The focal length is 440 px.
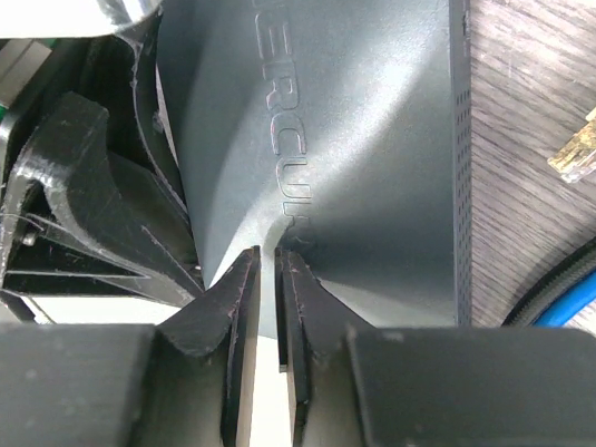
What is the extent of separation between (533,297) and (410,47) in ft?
0.276

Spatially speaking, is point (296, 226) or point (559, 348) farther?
point (296, 226)

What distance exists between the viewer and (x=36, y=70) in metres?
0.093

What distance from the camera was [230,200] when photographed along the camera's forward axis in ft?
0.513

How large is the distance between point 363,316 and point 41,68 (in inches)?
4.55

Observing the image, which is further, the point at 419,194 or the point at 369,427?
the point at 419,194

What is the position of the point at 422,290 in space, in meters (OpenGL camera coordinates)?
(0.037, -0.020, -0.132)

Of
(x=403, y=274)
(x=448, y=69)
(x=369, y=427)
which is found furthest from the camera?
(x=403, y=274)

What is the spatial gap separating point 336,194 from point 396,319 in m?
0.044

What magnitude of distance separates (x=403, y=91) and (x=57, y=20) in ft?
0.266

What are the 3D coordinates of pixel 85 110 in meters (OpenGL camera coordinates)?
(-0.049, 0.026, -0.097)

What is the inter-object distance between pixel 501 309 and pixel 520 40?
0.084m

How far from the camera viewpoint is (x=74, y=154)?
0.094 m

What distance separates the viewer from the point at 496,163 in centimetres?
13.2

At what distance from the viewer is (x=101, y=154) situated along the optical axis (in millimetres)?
109

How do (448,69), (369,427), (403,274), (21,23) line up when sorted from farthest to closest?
(403,274) → (448,69) → (21,23) → (369,427)

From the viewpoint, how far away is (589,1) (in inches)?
4.26

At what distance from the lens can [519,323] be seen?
14.0 cm

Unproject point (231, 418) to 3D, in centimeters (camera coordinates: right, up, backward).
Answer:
(-1.2, -3.4, -7.7)

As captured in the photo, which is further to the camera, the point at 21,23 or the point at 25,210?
the point at 25,210

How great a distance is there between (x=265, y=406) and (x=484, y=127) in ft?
0.572

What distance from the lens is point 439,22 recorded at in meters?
0.104

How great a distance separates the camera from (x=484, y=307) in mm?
151
